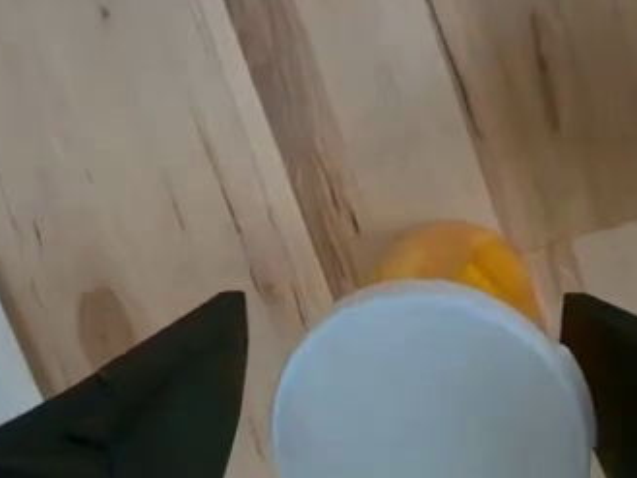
Please compute the straight-line distance between the spot at x=24, y=47 and the spot at x=333, y=349. [inches] Digits only.
Answer: 5.2
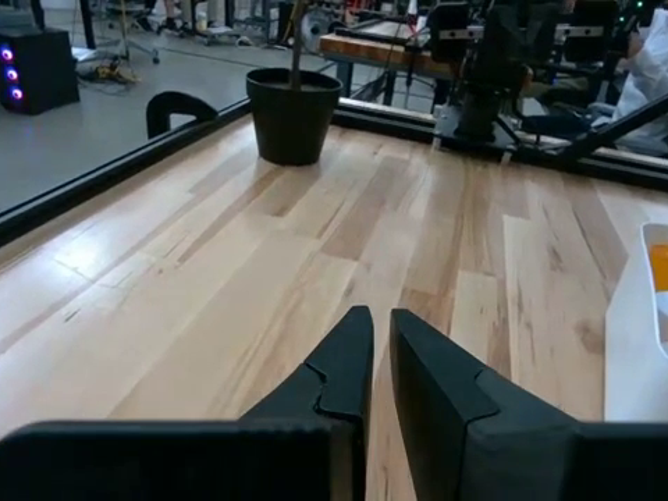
Please compute the straight-line distance between the spot at x=166, y=350 and the spot at x=93, y=274. [inches] Digits only.
Answer: 4.4
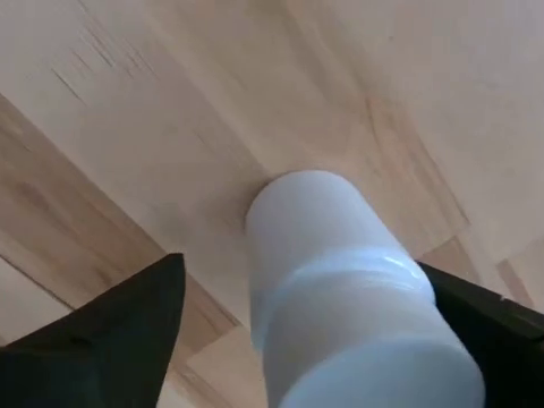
Please compute the straight-line distance between the spot at x=252, y=68 and the spot at x=513, y=289. [inches] Digits only.
Answer: 5.0
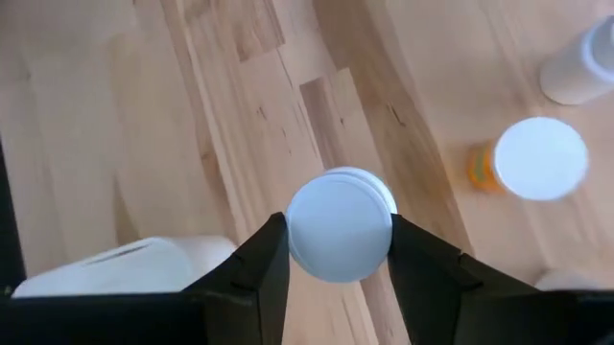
Please compute the straight-line distance between the spot at x=27, y=116 and the spot at x=318, y=230. [inches] Digits only.
Answer: 14.9
